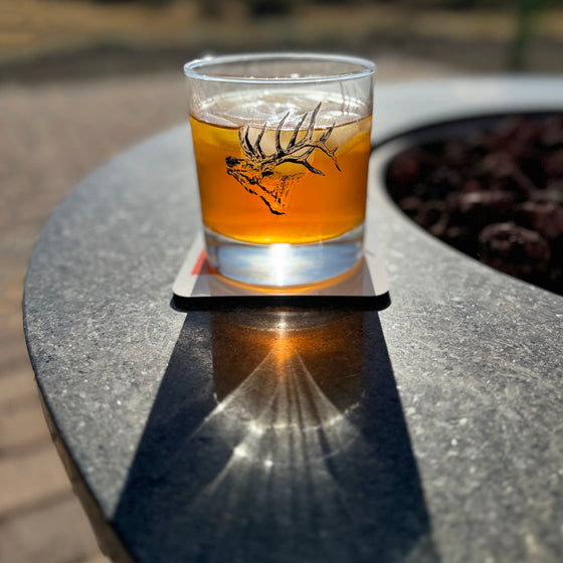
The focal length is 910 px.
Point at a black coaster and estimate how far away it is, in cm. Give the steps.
Pixel: (317, 295)
Edge pixels: (174, 285), (387, 289)
Size in the image = √((387 − 174)² + (289 − 285)²) = 213 px
Physical size ≈ 9.6 cm
Depth = focal length × physical size ÷ size in the image = 910 × 9.6 ÷ 213 = 41.0 cm
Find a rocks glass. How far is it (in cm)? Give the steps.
Pixel: (283, 164)
Edge pixels: (276, 55), (287, 285)
Size in the image = √((287 − 276)² + (285 − 55)²) = 230 px
Physical size ≈ 10.1 cm
Depth = focal length × physical size ÷ size in the image = 910 × 10.1 ÷ 230 = 40.0 cm
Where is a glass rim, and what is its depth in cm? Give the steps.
Pixel: (278, 56)
Edge pixels: (184, 68), (375, 66)
Size in the image = √((375 − 184)² + (68 − 66)²) = 191 px
Physical size ≈ 8.7 cm
Depth = focal length × physical size ÷ size in the image = 910 × 8.7 ÷ 191 = 41.5 cm
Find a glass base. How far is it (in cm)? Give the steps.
Pixel: (285, 258)
Edge pixels: (208, 260), (361, 256)
Size in the image = √((361 − 208)² + (260 − 256)²) = 153 px
Physical size ≈ 6.9 cm
Depth = focal length × physical size ÷ size in the image = 910 × 6.9 ÷ 153 = 41.0 cm
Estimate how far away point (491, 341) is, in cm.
37.7
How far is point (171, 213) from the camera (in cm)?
51.3
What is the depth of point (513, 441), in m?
0.327
